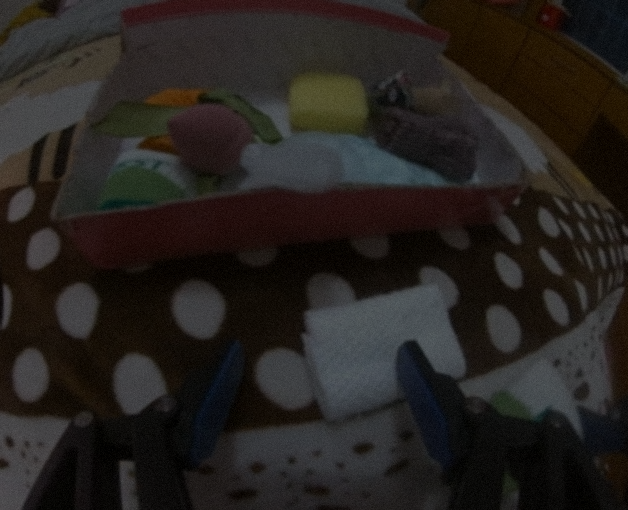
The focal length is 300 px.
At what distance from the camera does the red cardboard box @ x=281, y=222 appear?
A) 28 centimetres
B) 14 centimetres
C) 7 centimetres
B)
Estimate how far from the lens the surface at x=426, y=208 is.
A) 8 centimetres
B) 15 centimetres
B)
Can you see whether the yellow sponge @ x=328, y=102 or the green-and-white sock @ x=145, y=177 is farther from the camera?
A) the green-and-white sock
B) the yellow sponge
B)
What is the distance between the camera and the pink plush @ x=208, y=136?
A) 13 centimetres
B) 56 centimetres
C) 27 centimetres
A)
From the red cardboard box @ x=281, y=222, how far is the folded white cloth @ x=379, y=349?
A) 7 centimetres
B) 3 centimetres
A)
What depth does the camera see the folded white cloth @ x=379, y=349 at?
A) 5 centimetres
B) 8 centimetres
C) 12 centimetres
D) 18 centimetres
C)
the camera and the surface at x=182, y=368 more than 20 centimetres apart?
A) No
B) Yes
A)
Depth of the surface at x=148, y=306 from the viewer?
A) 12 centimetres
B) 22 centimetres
A)
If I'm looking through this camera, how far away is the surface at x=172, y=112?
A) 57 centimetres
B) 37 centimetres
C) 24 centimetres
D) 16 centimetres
D)
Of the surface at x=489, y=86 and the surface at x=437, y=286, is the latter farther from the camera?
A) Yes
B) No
B)
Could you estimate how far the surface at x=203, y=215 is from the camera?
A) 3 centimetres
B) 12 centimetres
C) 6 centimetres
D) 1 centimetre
B)
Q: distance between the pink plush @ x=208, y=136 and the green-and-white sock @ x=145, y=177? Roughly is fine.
4 centimetres
